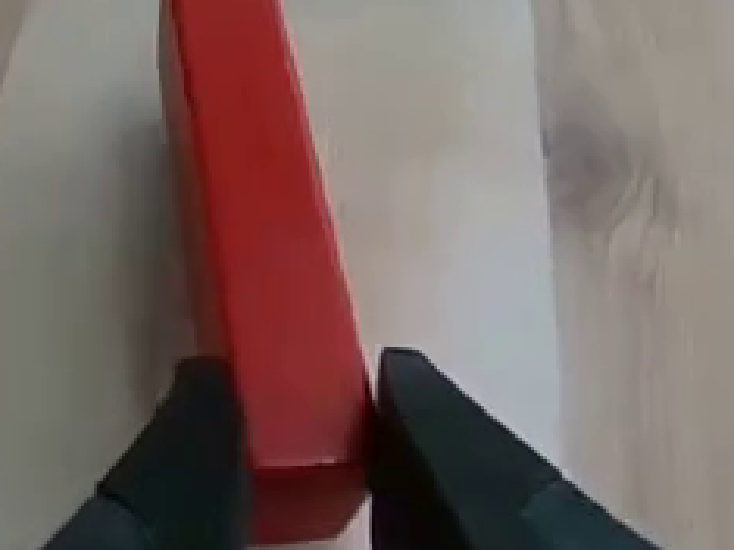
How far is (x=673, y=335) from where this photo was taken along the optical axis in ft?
0.51

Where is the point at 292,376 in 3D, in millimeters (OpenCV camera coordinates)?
(-8, 10, 105)

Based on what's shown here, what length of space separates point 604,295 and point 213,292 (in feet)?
0.22

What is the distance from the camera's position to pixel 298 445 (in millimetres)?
101

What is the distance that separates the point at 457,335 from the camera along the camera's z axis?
5.82 inches

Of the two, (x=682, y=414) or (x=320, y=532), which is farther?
(x=682, y=414)

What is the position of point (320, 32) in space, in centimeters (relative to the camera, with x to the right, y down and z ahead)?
(-0.9, -4.2, 17.4)

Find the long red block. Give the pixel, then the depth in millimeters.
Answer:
(254,214), 116 millimeters

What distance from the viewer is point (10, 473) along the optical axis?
0.12m

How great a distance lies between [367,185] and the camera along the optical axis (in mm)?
159

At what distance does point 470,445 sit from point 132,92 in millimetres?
96

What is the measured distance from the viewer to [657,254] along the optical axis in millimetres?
163

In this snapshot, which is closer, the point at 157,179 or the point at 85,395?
the point at 85,395

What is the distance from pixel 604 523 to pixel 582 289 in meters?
0.09

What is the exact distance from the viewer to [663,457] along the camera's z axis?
0.474 feet

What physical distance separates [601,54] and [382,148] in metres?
0.05

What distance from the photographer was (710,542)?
5.50 inches

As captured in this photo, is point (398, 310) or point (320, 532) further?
point (398, 310)
